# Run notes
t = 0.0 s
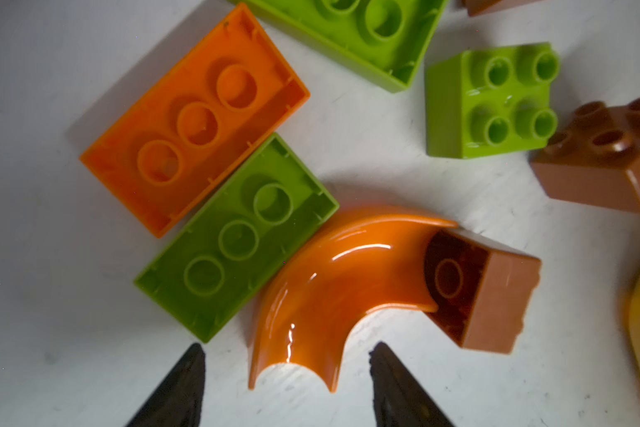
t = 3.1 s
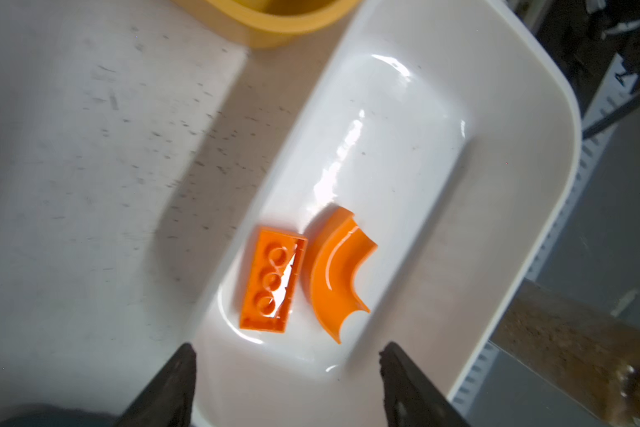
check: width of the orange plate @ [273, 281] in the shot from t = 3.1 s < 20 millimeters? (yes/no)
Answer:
no
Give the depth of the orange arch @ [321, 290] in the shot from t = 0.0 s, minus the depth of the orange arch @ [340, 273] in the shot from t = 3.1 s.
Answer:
-94 millimeters
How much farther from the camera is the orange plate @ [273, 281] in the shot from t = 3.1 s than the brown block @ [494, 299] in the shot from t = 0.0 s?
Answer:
104 millimeters
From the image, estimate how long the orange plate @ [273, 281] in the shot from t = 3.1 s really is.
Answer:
66 millimeters
